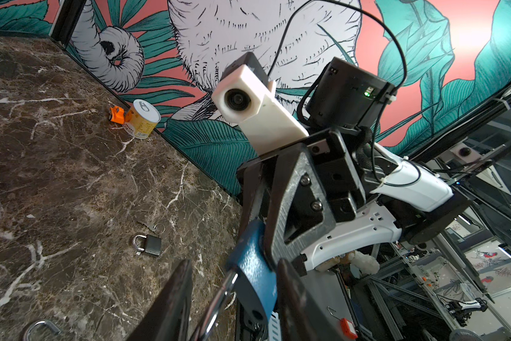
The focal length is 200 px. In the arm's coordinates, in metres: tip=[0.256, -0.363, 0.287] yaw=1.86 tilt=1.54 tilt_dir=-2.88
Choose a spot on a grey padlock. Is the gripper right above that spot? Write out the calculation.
Grey padlock: at (150, 245)
Going straight down, the gripper lands at: (219, 279)
Offset right in the picture ≈ 0.032 m (measured parallel to the ground, though from here the point appears left of the landing spot)
Offset up in the picture ≈ 0.187 m
Picture right, in the arm's axes = (cos(yaw), sin(yaw)) = (cos(1.86), sin(1.86)) = (-0.285, 0.958)
Picture up, in the arm's axes = (-sin(yaw), cos(yaw)) = (-0.958, -0.285)
Move = offset right × picture right + offset up × picture up = 0.032 × (-0.285, 0.958) + 0.187 × (-0.958, -0.285) = (-0.188, -0.023) m
New position = tip + move = (0.256, -0.363) + (-0.188, -0.023) = (0.068, -0.386) m
Distance to move = √((-0.188)² + (-0.023)²) = 0.189 m
Lined up (within 0.02 m)? 0.189 ≥ 0.02, so no
